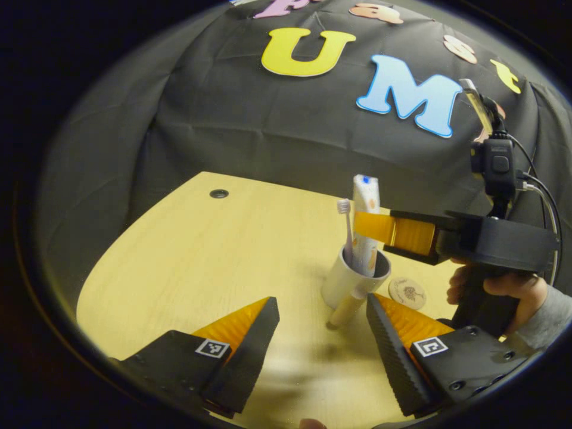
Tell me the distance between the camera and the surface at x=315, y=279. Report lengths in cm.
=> 32.8
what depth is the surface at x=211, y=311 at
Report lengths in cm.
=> 23.3
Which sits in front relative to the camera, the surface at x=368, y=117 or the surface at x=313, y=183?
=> surface at x=368, y=117
